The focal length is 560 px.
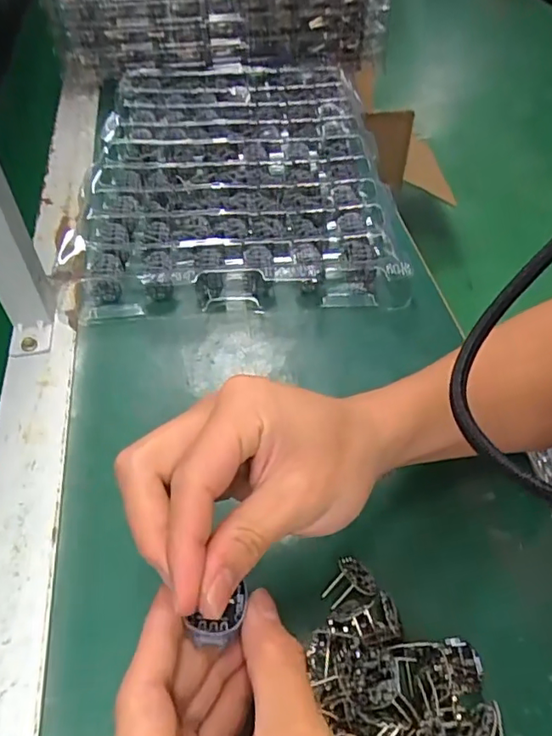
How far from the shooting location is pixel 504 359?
0.33 metres

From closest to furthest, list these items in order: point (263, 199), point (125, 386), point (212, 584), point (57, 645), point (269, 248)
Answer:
point (212, 584)
point (57, 645)
point (125, 386)
point (269, 248)
point (263, 199)

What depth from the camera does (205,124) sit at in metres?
0.60

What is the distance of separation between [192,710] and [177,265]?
32.5 centimetres

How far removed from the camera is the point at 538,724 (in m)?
0.26

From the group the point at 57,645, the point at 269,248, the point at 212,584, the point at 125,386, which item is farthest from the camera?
the point at 269,248

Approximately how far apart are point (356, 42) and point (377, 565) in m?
0.67

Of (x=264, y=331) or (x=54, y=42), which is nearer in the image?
(x=264, y=331)

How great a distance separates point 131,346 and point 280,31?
0.49 meters

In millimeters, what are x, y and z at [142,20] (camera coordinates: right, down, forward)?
(-161, -418, 669)

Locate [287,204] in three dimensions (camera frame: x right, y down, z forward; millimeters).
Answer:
(10, -149, 505)

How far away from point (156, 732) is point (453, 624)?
0.18 metres

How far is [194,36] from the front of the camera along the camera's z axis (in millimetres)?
675

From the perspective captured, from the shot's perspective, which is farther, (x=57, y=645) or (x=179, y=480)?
(x=57, y=645)

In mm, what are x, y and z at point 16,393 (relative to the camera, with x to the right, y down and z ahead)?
(-184, 18, 395)

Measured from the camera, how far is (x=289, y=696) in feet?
0.57

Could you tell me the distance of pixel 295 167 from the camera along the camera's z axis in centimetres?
54.9

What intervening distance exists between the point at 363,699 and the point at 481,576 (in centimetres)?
9.7

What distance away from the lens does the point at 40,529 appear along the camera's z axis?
332mm

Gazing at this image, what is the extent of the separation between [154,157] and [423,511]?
438 mm

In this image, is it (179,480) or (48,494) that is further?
(48,494)

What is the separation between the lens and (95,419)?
15.01 inches

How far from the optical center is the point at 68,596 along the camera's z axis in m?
0.31
